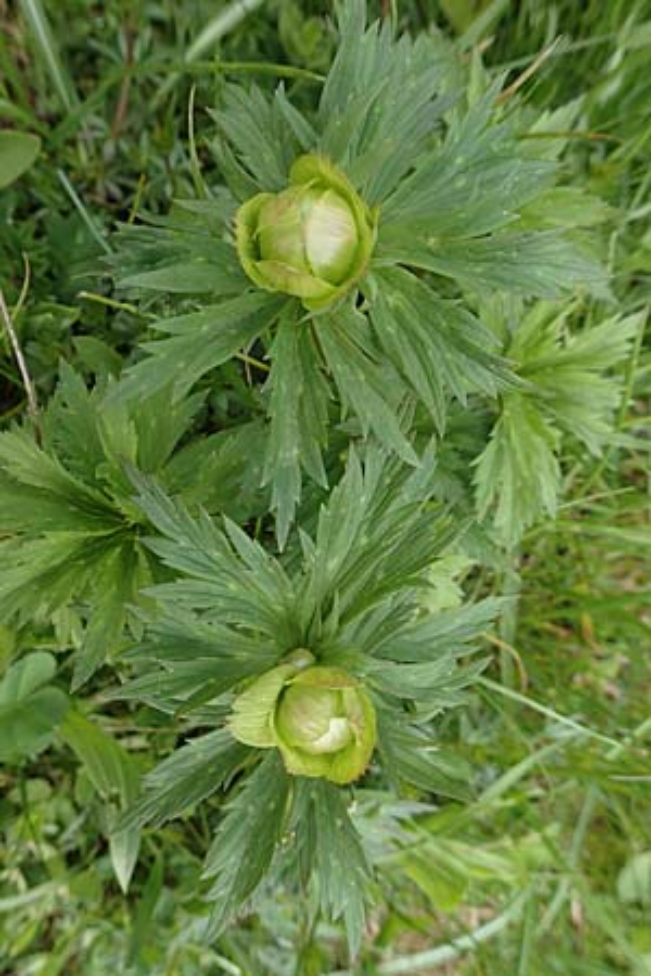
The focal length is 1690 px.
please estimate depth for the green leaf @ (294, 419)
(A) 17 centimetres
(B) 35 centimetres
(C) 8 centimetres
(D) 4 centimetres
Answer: B
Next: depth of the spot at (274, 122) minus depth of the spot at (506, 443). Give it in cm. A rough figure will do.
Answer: -6 centimetres.
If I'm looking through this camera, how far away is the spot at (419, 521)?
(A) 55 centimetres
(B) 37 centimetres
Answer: B
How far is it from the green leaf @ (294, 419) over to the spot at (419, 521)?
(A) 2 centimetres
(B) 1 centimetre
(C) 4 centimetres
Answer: C
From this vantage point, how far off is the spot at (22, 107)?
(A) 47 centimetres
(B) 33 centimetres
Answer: A
